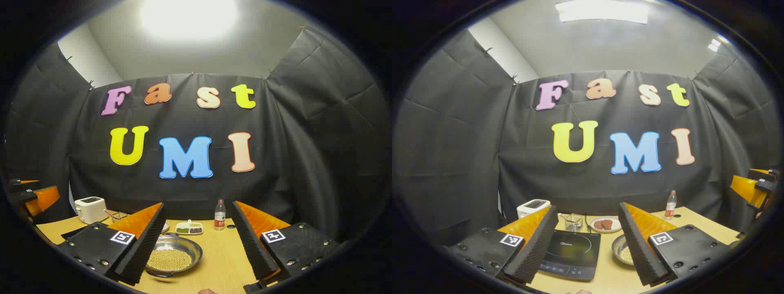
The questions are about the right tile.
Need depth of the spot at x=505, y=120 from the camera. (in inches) 43.1 in.
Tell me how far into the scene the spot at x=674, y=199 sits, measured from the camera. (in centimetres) 57.3 cm.
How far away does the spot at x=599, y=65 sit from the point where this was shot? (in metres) 2.550 m.
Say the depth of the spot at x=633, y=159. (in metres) 0.842 m.
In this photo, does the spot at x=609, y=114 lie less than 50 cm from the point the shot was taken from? No.
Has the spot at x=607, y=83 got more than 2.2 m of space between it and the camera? No.
